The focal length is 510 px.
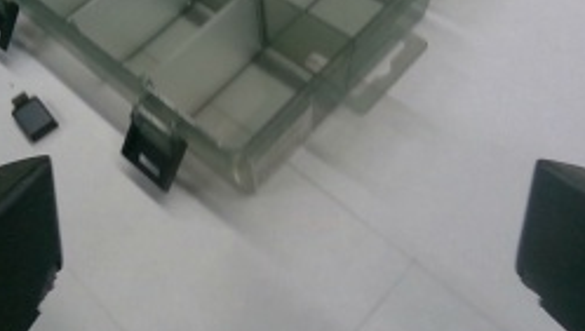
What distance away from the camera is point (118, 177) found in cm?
21.5

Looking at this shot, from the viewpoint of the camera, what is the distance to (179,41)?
246 millimetres

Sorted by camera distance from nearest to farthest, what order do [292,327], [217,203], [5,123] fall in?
[292,327], [217,203], [5,123]

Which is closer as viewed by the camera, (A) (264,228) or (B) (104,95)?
(A) (264,228)

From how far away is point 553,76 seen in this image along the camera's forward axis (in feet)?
0.761

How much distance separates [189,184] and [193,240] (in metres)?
0.025

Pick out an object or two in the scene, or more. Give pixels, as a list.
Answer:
- box (214, 3)

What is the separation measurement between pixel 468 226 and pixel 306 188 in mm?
63

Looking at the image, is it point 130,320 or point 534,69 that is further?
point 534,69

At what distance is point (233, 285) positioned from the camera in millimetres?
194

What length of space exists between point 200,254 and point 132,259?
0.028m

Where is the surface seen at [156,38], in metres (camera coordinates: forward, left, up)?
(0.246, 0.068, 0.063)

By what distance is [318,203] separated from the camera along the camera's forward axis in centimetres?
20.7

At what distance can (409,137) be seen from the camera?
0.220 m

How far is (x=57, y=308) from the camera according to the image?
190 mm

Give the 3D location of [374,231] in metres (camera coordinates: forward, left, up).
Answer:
(0.202, -0.031, -0.025)

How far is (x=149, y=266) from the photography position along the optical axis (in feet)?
0.648

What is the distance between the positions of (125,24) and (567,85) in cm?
19.5
